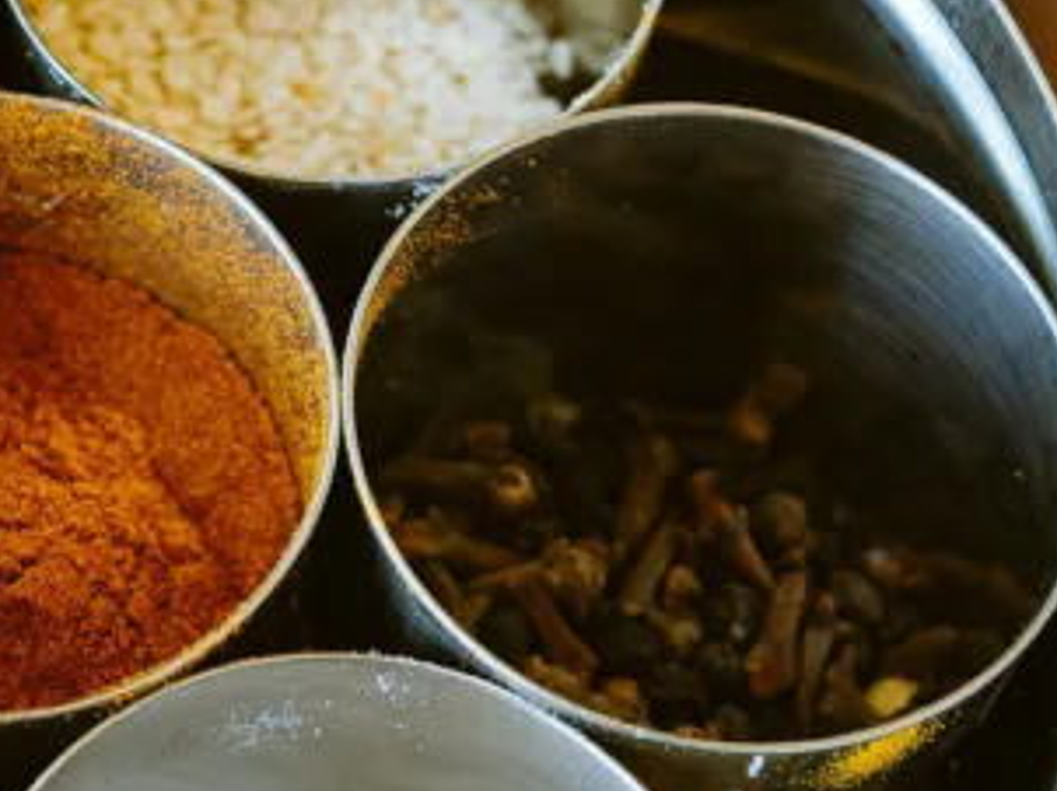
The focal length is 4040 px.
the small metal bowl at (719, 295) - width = 6.3 cm
